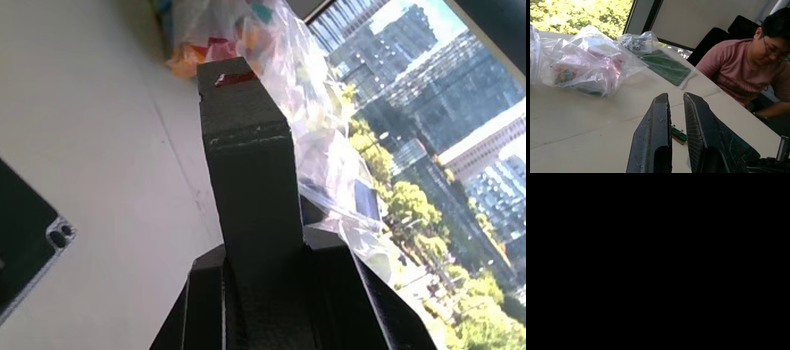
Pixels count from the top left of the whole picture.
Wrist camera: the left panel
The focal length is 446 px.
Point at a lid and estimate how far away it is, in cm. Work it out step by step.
Location: (258, 251)
Opposite edges: (224, 240), (302, 227)
Apparent size = √((302 − 224)² + (240 − 227)²) = 79 px
Actual size ≈ 1.5 cm
Depth = focal length × actual size ÷ apparent size = 446 × 1.5 ÷ 79 = 8.5 cm
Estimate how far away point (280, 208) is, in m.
0.080
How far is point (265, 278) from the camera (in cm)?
8.5
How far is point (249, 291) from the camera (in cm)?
8.7
